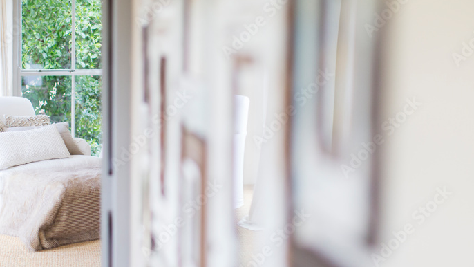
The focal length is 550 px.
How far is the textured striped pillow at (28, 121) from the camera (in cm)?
449.2
